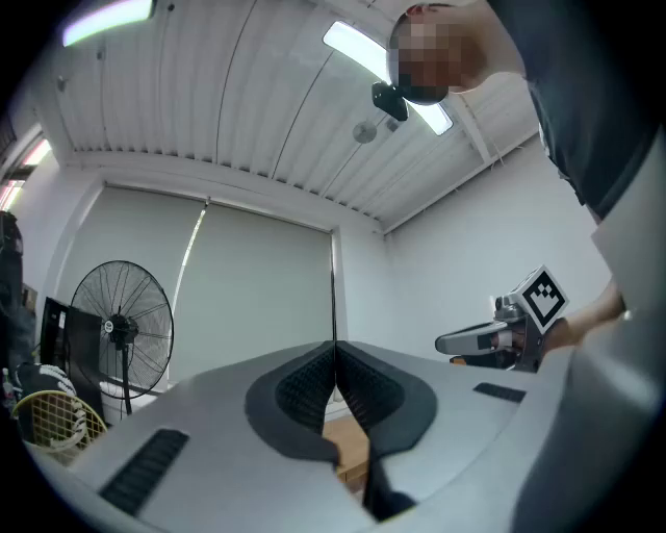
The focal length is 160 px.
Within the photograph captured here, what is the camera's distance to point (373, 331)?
1.776 meters

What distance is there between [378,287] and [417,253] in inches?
29.54

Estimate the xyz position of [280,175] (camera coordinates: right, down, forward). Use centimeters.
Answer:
(-60.0, -107.5, 167.6)

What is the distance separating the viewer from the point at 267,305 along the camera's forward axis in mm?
1490

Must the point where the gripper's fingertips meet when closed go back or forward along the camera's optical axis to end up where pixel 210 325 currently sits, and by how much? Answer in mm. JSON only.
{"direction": "forward", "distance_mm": 1038}

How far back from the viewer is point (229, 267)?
1412mm

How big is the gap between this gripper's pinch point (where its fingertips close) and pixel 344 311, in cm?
166.6

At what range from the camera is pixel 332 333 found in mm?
1743

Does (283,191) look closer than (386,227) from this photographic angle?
Yes

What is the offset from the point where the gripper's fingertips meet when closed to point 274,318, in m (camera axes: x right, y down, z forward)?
(-0.575, 0.473, 1.371)

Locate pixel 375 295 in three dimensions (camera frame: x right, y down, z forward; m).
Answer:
(0.581, 0.389, 2.004)

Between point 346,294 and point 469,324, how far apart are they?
1443 mm

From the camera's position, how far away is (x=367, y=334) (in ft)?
5.638

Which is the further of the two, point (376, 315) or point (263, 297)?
point (376, 315)

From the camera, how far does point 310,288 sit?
180.4 cm

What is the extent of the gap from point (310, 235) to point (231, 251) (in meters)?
0.998

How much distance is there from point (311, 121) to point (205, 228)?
150.0cm

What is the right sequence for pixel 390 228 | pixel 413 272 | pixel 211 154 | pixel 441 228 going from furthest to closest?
pixel 390 228 → pixel 413 272 → pixel 441 228 → pixel 211 154

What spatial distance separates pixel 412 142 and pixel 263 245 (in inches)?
77.76

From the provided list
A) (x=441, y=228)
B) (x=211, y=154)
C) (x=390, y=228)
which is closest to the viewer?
(x=211, y=154)

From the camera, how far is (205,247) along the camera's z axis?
133.5cm

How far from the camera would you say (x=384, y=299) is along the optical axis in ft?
6.787

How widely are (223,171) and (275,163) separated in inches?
24.32

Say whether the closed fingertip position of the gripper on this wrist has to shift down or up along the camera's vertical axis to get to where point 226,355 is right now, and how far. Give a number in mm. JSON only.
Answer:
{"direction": "down", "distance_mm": 742}

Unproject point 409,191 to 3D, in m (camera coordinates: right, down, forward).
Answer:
(1.085, -1.032, 1.923)

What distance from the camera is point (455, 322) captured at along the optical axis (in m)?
1.466
